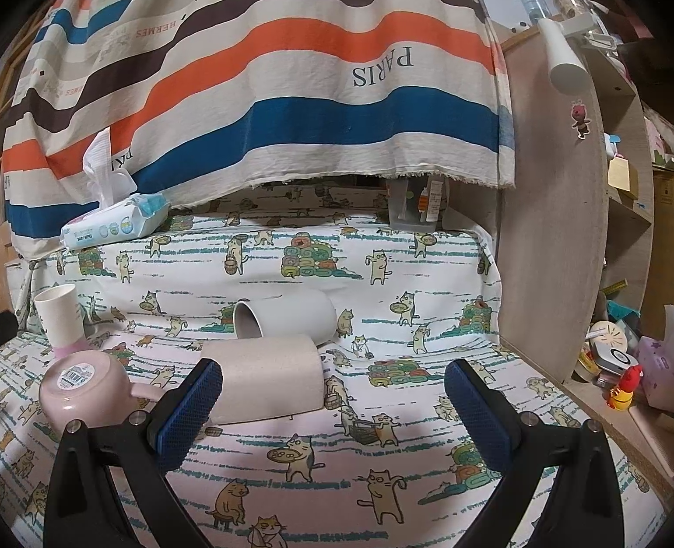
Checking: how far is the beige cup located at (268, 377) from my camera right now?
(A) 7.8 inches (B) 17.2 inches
A
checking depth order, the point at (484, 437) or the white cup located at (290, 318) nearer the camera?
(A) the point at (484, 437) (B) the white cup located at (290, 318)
A
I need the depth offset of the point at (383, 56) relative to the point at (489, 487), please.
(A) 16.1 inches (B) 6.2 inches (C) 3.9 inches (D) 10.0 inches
B
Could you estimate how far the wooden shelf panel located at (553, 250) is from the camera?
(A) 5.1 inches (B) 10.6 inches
B
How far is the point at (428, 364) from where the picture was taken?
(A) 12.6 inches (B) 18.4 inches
A
